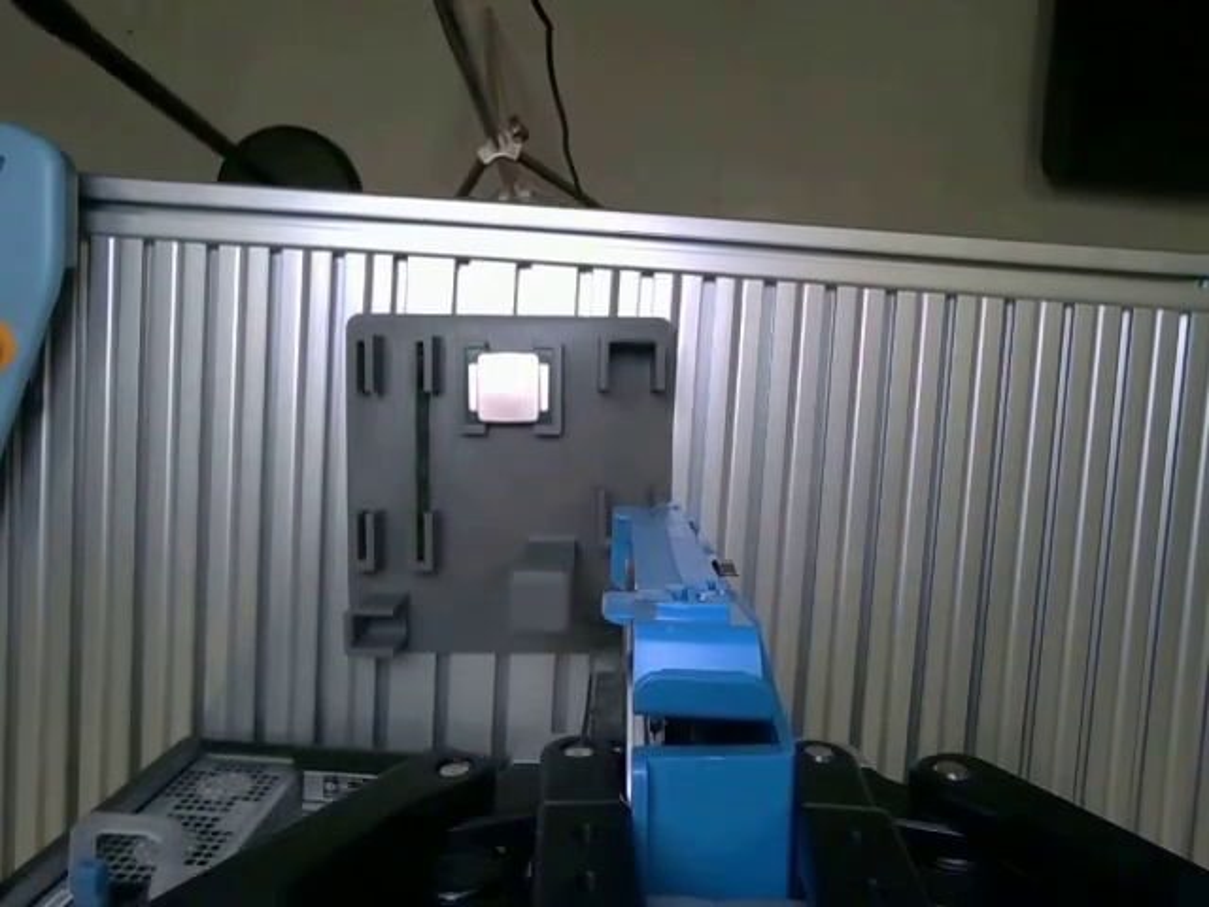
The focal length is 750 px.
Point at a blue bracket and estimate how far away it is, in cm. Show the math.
Pixel: (711, 775)
Opposite edges: (636, 712), (774, 693)
Size in pixels = √((774 − 636)² + (712 − 693)²) = 139 px
True size ≈ 2.1 cm
Distance = focal length × true size / size in pixels = 750 × 2.1 / 139 = 11.3 cm
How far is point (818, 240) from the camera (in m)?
0.481
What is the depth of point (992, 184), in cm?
129.1
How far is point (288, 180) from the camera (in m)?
1.127
